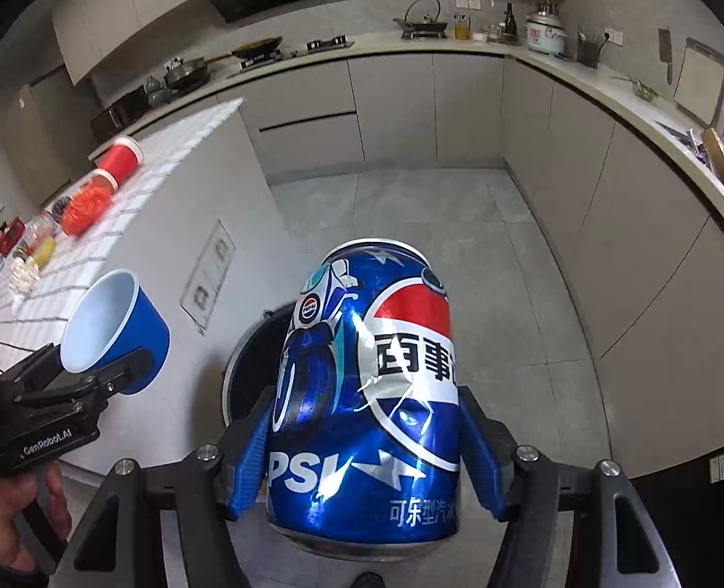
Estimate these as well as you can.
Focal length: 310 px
Could you estimate how far the spot at (x=128, y=339) is from the camera, in m? The depth is 0.14 meters.
At what distance from the camera does the spot at (x=153, y=341) appear, in m? I'd say 0.16 meters.
how far away is the spot at (x=153, y=341) from the spot at (x=517, y=148)
Use m. Around 1.76 meters.
Tell me the distance from the camera to the spot at (x=502, y=134). Use m. Roughly 1.49 meters from the viewpoint.
From this vantage point, how far off is the spot at (x=375, y=142), in m? Estimated at 1.65 meters.
Give me the direct distance from the spot at (x=279, y=112) to the spot at (x=375, y=142). Use m. ~0.60 meters
I'd like the distance from the camera to the spot at (x=517, y=148). Use m. Approximately 1.37 meters.
